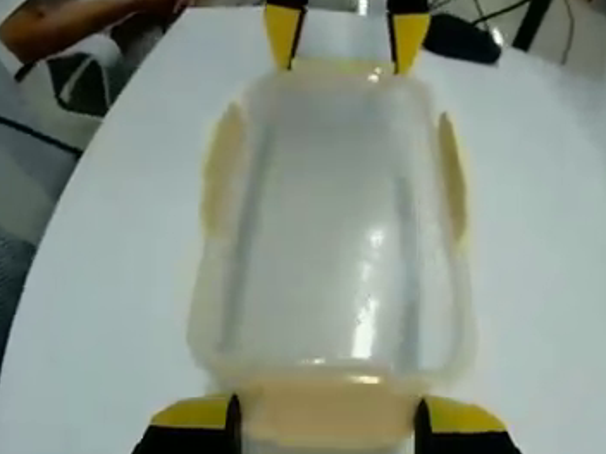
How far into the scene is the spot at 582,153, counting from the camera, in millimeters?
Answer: ~275 millimeters.
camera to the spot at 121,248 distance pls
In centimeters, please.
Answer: ~21.8 centimeters.
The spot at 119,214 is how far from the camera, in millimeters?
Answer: ~231 millimeters.
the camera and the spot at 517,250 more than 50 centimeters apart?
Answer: No.
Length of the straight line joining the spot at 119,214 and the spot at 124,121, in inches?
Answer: ~3.9 inches.
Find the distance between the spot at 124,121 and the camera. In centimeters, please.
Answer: ~28.0 centimeters.
